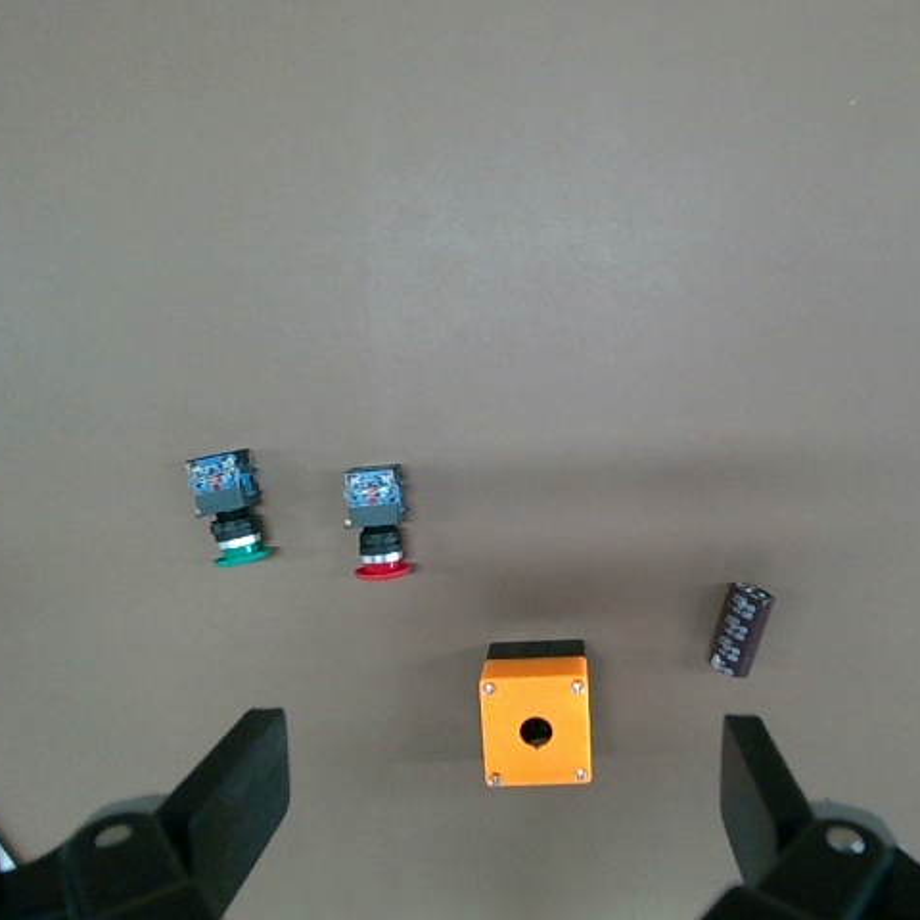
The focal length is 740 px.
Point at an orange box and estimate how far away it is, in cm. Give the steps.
Position in the image: (531, 681)
Opposite edges: (533, 643), (537, 785)
Span in the image = √((537 − 533)² + (785 − 643)²) = 142 px
Real span ≈ 9.5 cm
Distance from the camera = focal length × real span ÷ span in the image = 740 × 9.5 ÷ 142 = 49.5 cm
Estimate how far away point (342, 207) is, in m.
0.499
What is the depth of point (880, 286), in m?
0.508
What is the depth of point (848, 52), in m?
0.483
